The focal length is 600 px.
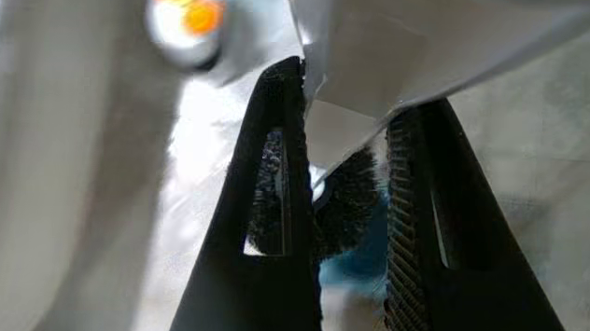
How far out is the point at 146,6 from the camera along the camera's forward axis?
0.712 meters

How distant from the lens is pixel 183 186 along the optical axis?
714 mm

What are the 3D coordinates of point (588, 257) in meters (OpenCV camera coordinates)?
(0.331, 0.103, 0.697)

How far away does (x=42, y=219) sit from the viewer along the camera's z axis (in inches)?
24.68

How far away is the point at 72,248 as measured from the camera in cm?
70.5

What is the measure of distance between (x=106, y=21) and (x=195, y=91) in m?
0.132

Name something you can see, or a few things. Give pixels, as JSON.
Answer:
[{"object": "black bristles", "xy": [344, 208]}]

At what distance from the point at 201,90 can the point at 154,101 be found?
5.7 centimetres

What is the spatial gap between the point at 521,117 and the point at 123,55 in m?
0.473

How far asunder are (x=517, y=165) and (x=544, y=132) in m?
0.050

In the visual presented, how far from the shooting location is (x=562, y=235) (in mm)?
696

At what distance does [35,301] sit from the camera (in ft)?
2.220

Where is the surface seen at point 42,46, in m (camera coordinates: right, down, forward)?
(-0.244, -0.116, 0.567)

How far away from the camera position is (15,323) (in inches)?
25.93

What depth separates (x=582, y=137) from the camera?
2.284ft
